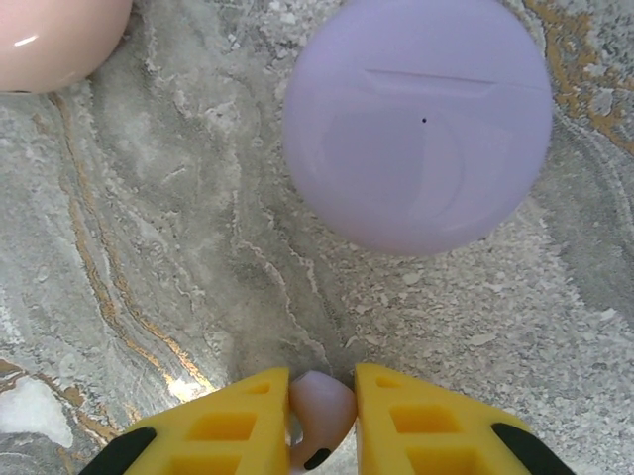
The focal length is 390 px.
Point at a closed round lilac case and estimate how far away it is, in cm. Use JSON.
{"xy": [421, 124], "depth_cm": 6.5}
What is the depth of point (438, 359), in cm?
9.3
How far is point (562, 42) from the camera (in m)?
0.080
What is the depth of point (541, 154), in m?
0.067
